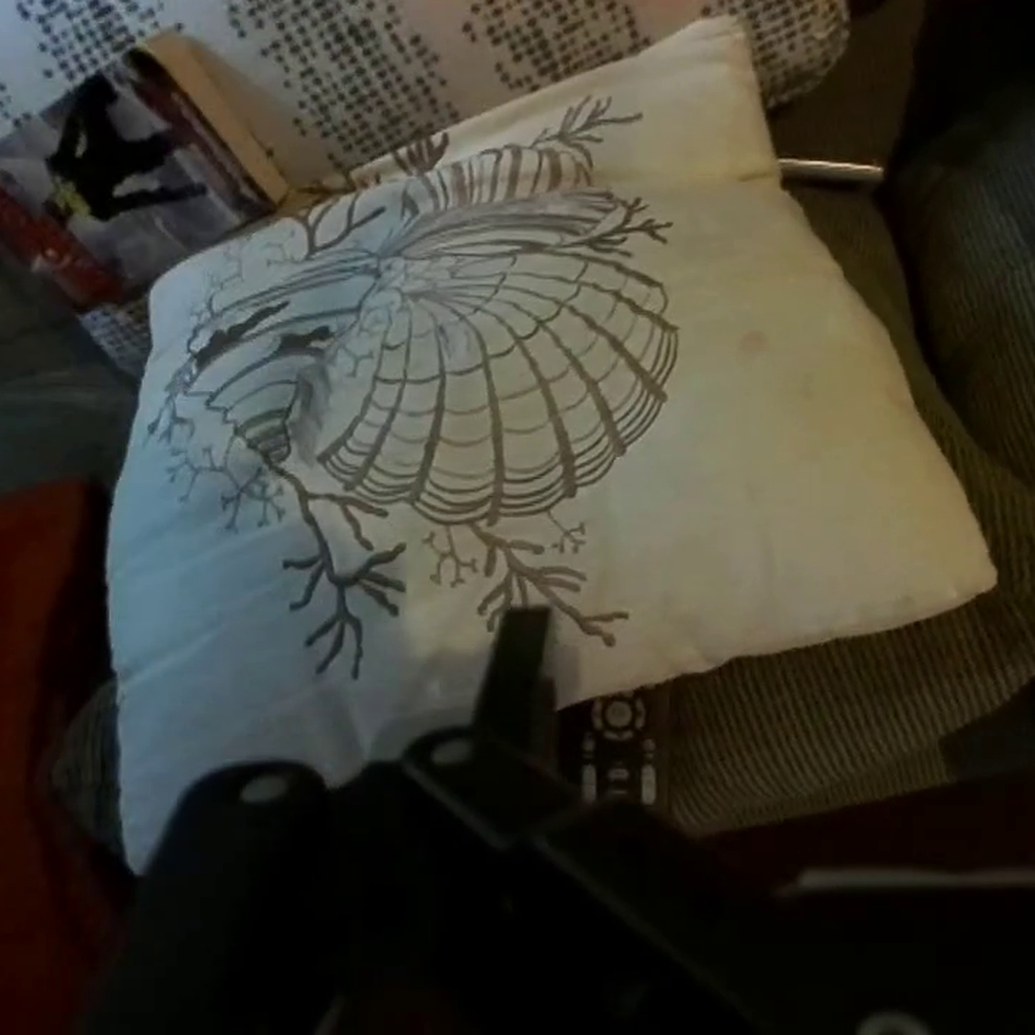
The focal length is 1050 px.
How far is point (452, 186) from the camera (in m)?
0.605
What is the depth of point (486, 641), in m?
0.452
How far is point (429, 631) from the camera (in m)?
0.454
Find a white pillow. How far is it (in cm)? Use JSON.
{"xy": [525, 383], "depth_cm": 47.0}
